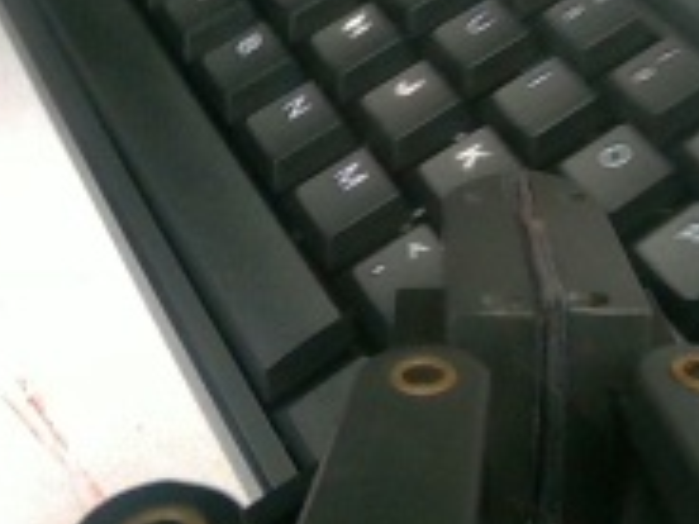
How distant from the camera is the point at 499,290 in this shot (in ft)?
0.264

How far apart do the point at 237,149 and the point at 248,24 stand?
0.028 m

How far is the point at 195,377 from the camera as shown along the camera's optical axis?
150 mm

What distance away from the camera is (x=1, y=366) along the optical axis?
0.519ft

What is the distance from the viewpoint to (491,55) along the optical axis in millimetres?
146

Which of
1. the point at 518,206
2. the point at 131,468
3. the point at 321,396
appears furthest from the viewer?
the point at 131,468

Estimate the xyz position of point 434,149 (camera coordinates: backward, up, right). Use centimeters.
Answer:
(-14.1, 1.9, 1.5)

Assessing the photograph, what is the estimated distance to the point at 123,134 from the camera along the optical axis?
0.157 m

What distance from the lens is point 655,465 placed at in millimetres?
65

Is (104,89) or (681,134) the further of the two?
(104,89)

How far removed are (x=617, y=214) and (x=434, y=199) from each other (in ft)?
0.097

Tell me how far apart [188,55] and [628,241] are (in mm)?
92

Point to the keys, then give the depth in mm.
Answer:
(396, 100), 145 mm

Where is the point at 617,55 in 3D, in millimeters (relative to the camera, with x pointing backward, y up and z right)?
(-143, 37, 48)

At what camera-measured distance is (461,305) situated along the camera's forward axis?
0.078 meters

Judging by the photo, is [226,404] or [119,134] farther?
[119,134]

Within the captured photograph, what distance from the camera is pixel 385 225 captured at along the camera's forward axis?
0.136m
